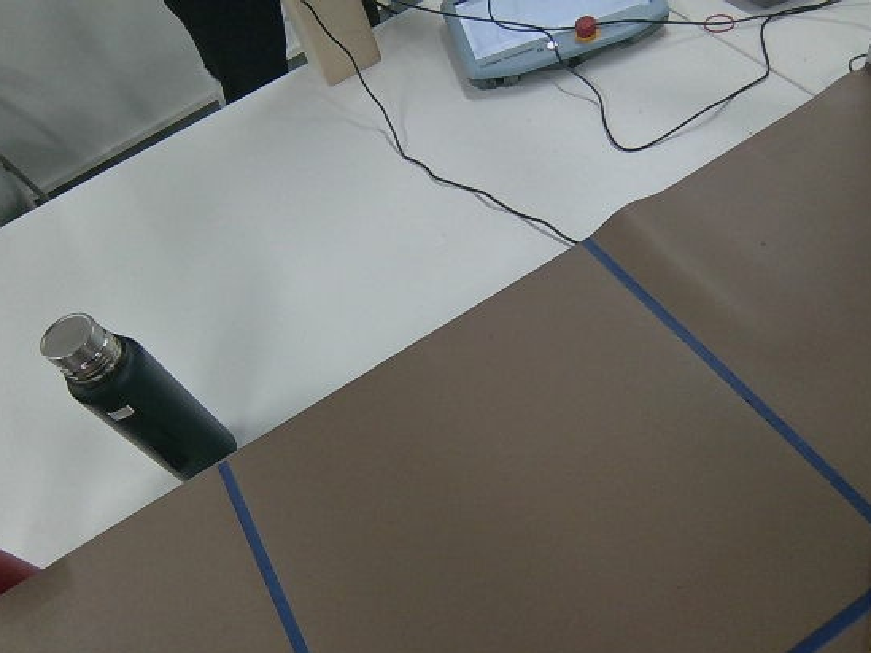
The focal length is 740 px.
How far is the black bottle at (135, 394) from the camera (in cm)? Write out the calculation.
Real span: about 6.6 cm
Edges: (108, 423), (162, 367)
Apparent span = sqrt((162 - 108)^2 + (423 - 367)^2) = 78 px
Depth = focal length * real span / apparent span = 740 * 6.6 / 78 = 62.6 cm
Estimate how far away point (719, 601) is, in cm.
51.8
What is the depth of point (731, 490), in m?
0.559
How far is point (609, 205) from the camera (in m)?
0.886
